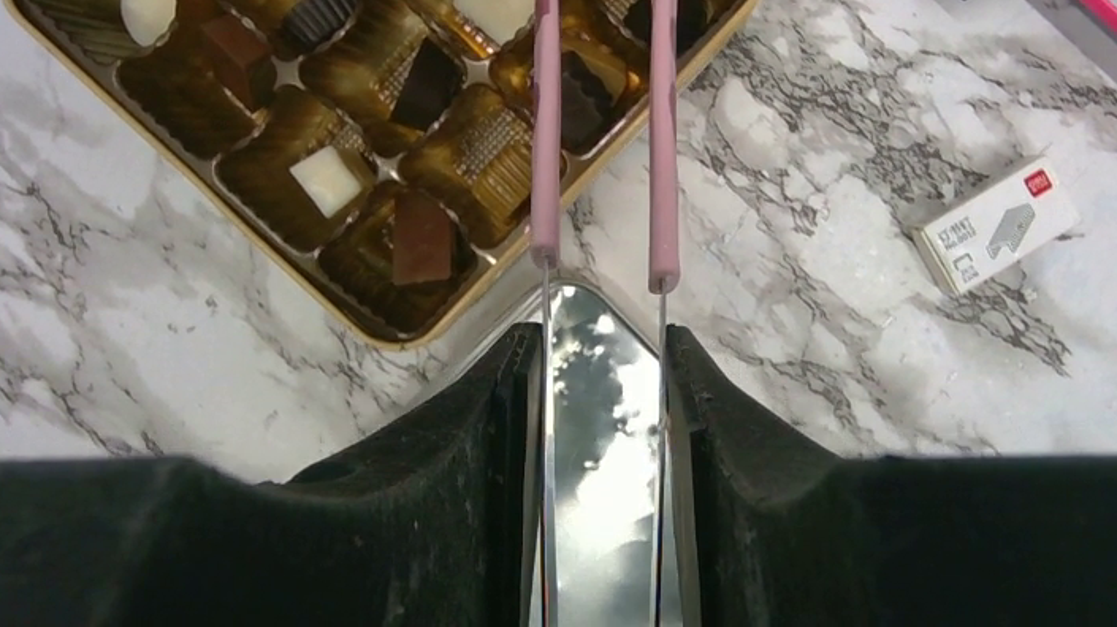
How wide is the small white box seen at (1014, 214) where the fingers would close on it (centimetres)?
Around 3.1 centimetres
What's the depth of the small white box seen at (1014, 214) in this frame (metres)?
Around 0.260 metres
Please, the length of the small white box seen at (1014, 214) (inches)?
Around 2.3 inches
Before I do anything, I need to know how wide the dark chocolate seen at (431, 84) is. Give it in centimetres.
Around 1.7 centimetres
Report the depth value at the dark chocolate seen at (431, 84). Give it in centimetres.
Around 23.9 centimetres
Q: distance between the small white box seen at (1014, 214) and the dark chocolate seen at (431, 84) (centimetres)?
Around 22.1 centimetres
